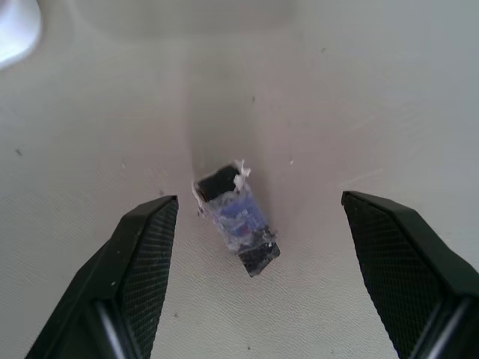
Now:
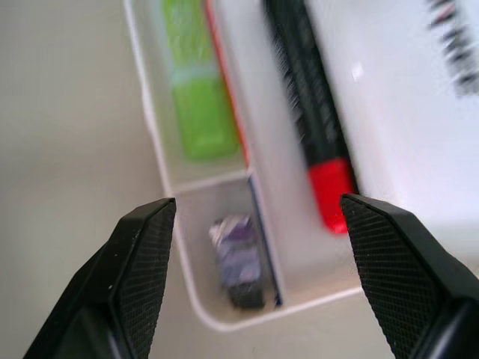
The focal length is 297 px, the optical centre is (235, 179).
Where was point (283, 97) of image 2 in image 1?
out of view
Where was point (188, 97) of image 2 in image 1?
out of view
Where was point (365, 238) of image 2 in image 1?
on the gripper
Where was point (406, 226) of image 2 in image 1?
on the gripper
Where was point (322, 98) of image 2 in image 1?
out of view
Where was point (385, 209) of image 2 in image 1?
on the gripper
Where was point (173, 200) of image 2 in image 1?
on the gripper
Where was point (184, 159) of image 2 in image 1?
out of view
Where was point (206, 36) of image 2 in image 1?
out of view
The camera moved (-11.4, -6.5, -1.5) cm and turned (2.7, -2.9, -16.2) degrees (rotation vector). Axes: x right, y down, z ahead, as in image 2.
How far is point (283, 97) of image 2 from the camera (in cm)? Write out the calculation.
In image 1: out of view, so can't triangulate
Depth by eye ≈ 14.7 cm
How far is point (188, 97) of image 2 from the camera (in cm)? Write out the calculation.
In image 1: out of view, so can't triangulate
Depth by eye ≈ 14.2 cm
